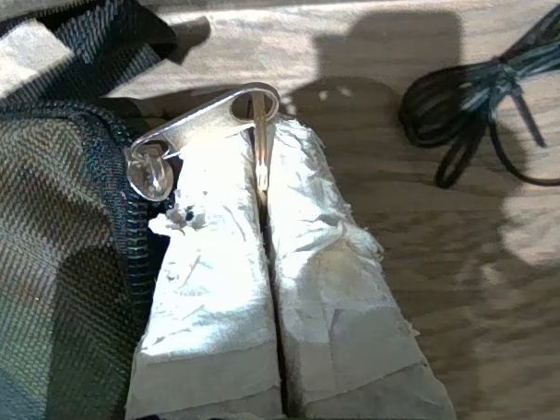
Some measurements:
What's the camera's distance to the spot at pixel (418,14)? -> 281 millimeters
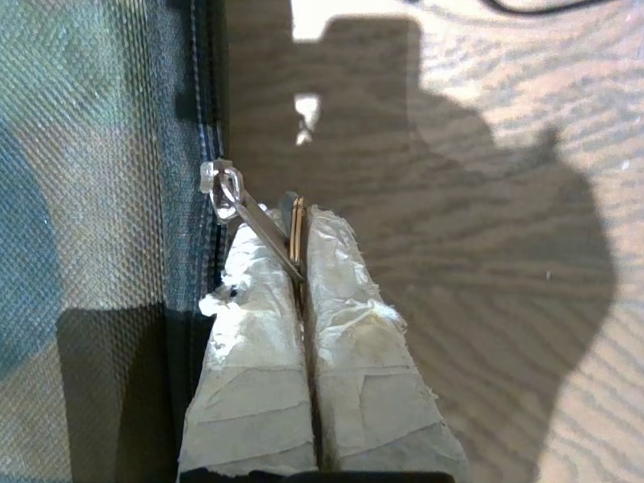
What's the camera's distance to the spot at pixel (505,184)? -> 287 millimeters
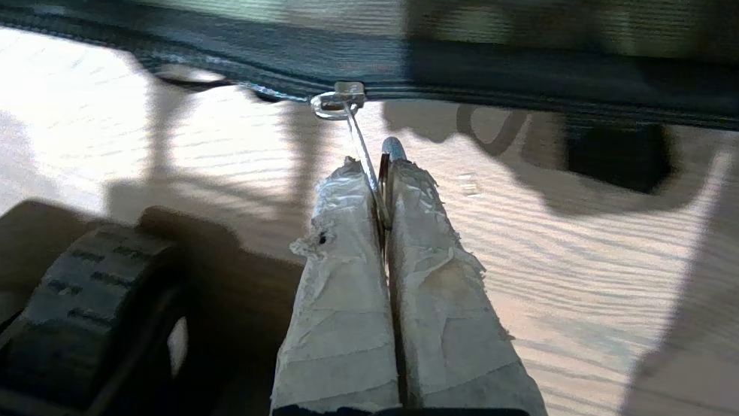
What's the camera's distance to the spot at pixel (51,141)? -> 349 millimeters
